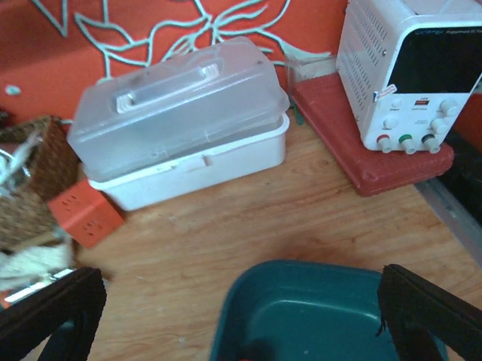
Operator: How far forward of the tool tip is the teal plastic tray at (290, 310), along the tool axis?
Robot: 131 mm
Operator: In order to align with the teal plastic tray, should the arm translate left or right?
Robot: Right
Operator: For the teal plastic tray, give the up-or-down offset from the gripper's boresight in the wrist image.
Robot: Down by 176 mm
